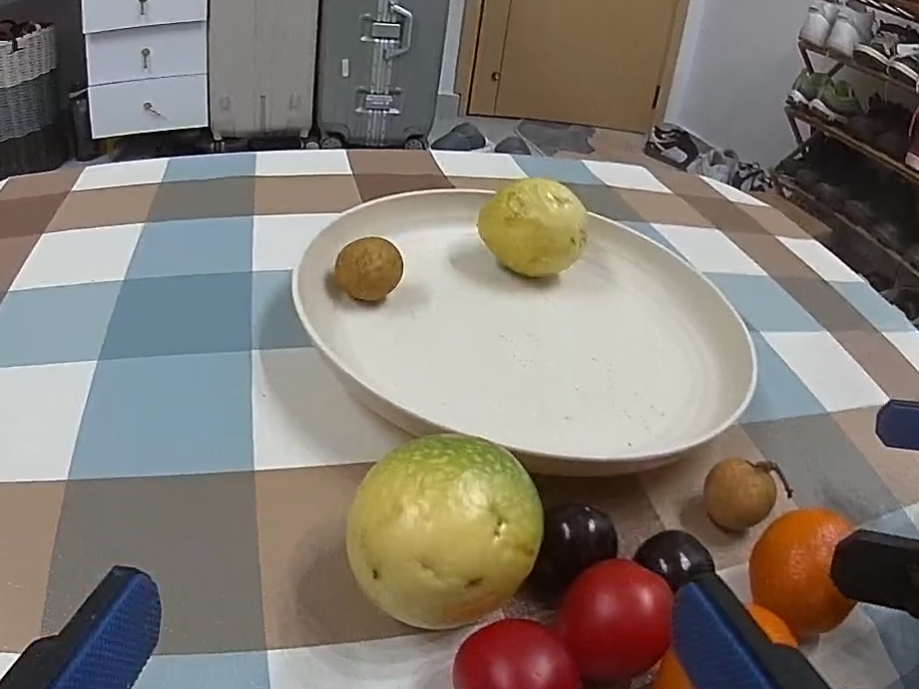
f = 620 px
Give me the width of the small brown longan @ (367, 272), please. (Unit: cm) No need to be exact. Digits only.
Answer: 3
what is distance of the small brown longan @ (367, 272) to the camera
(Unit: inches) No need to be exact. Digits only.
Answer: 10
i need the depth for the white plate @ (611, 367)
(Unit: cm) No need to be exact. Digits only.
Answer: 27
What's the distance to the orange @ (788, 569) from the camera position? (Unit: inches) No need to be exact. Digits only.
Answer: 6
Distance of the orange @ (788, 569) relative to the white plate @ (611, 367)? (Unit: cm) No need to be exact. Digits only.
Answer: 13
